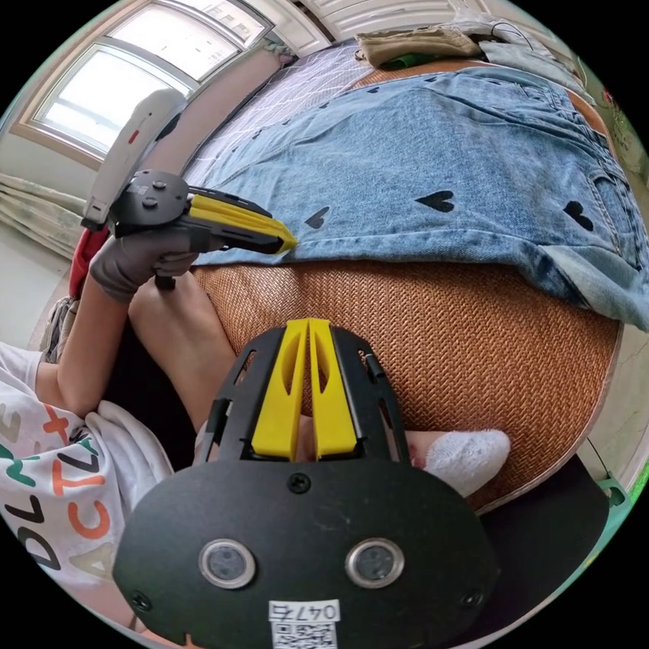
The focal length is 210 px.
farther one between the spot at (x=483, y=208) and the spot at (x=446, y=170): spot at (x=446, y=170)
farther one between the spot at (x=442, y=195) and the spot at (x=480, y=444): spot at (x=442, y=195)
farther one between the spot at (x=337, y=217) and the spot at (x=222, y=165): spot at (x=222, y=165)
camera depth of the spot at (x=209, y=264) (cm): 40
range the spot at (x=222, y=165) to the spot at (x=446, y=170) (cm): 86
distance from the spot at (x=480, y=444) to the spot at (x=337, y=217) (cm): 27
